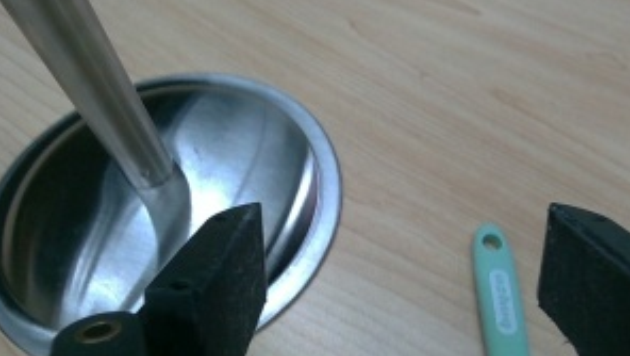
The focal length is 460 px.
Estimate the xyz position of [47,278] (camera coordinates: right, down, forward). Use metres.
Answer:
(-0.102, 0.039, 0.187)

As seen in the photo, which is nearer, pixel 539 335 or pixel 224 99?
pixel 539 335

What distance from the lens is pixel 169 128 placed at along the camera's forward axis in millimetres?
227

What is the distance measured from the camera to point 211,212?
0.198 m

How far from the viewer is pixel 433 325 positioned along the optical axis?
16.1 cm

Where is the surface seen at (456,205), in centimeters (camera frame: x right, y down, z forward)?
(6.0, 1.2, 18.9)

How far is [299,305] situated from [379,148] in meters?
0.081

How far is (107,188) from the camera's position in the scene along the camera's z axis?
0.684ft

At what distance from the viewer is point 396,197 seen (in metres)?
0.195

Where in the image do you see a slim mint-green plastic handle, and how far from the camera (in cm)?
(505,333), 15.0 cm

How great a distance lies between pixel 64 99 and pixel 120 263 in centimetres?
10.6

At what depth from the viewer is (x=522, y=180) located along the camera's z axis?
0.635ft

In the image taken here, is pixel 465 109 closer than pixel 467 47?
Yes

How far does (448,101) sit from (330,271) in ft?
0.348

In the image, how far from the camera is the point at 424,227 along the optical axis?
18.5cm

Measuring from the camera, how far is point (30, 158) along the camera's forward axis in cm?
21.9

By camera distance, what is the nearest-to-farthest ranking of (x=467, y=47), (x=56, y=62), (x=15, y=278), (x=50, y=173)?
(x=56, y=62) → (x=15, y=278) → (x=50, y=173) → (x=467, y=47)

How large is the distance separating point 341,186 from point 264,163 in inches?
1.45
